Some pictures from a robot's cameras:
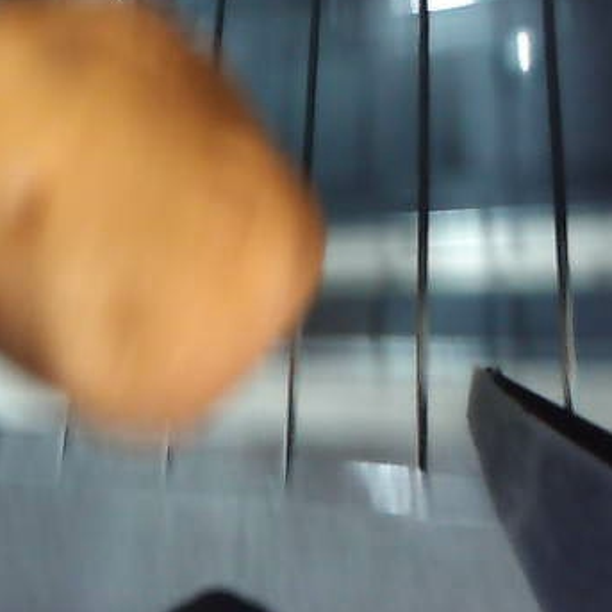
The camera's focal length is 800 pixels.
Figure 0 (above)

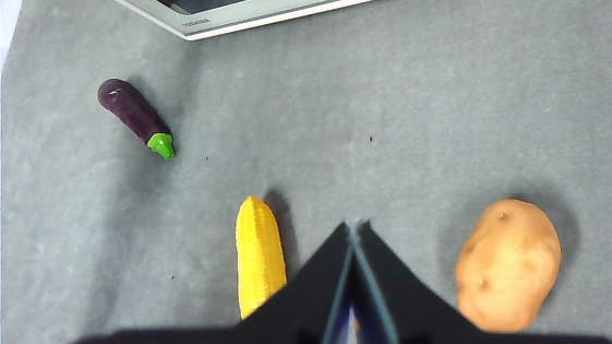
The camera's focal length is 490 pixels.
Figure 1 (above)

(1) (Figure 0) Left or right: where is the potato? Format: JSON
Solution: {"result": "left"}
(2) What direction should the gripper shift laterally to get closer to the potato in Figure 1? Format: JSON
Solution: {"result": "right"}
